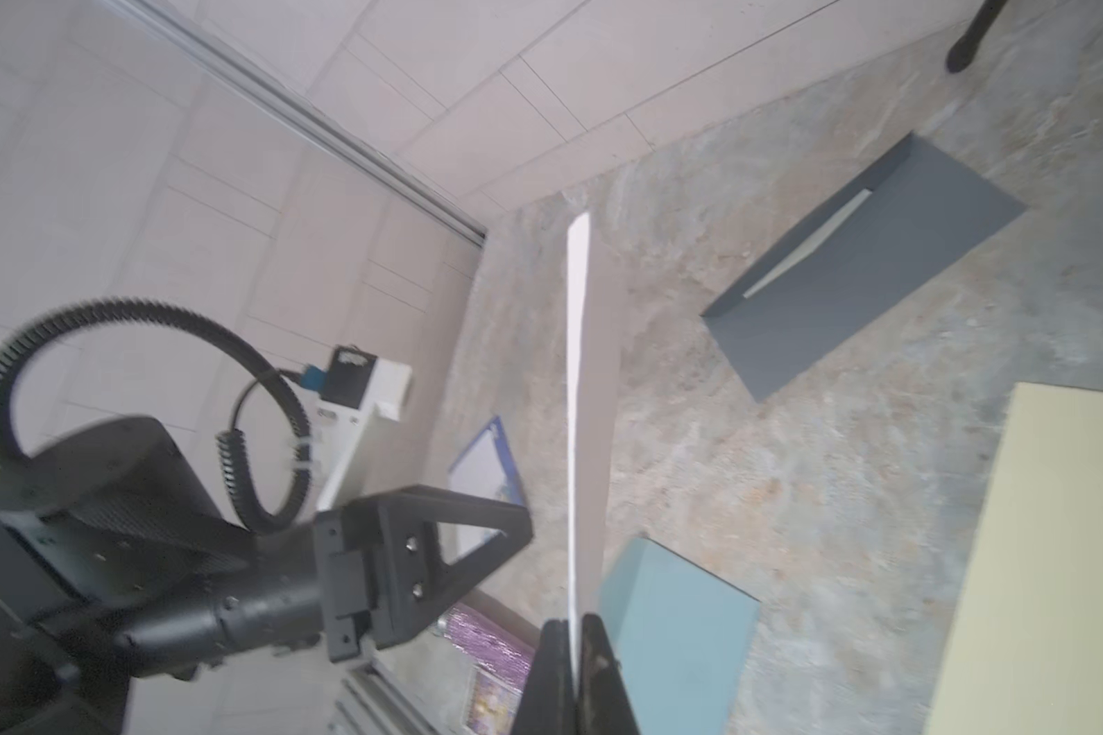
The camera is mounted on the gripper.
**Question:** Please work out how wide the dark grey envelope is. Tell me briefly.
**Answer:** roughly 0.108 m

